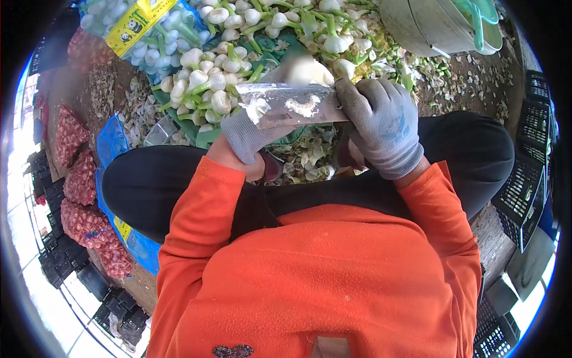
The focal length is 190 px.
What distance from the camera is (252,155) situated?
0.198 metres

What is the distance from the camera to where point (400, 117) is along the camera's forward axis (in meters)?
0.144

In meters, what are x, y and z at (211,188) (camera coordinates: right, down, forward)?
(-0.081, 0.003, 0.197)

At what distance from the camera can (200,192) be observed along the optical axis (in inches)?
7.77

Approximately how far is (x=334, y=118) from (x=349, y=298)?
150mm

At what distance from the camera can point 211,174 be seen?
0.192 m

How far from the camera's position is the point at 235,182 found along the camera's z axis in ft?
0.723

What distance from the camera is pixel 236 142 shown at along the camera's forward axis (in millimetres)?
180

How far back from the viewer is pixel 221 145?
192mm

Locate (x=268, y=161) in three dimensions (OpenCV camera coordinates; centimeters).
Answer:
(-4.4, -7.0, 53.5)

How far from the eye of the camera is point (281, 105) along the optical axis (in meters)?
0.139

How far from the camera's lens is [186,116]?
524 mm

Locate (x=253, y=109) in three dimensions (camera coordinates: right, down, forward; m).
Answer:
(-0.022, -0.057, 0.129)
